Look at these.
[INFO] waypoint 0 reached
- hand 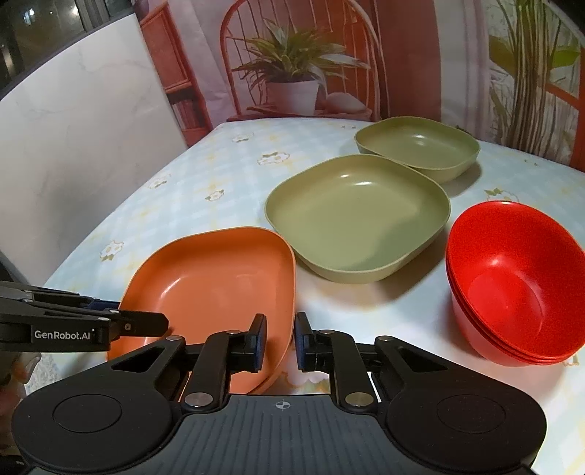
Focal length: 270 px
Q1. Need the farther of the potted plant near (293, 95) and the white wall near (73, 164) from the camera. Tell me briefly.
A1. Looks like the white wall.

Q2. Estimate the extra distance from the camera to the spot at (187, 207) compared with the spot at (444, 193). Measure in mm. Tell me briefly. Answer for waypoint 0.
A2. Something like 145 mm.

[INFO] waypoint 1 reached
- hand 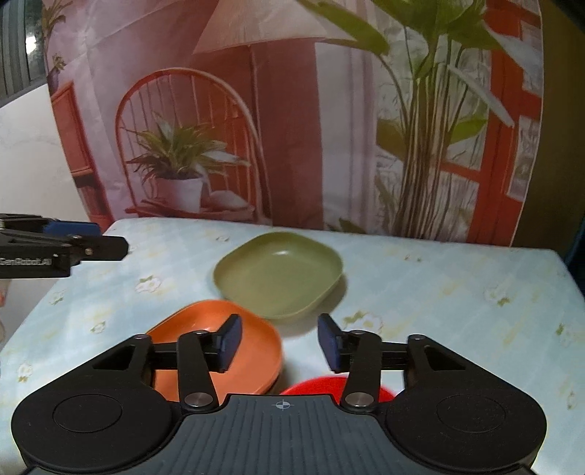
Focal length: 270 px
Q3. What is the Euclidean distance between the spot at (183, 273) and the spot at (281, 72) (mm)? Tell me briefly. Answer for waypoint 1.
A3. Roughly 365 mm in a straight line.

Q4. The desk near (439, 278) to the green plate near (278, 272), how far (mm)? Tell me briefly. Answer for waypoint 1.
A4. Best guess: 230 mm.

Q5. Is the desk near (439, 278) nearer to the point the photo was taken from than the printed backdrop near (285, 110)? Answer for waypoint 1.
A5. Yes.

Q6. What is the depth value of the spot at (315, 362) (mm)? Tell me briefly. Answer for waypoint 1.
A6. Approximately 266 mm.

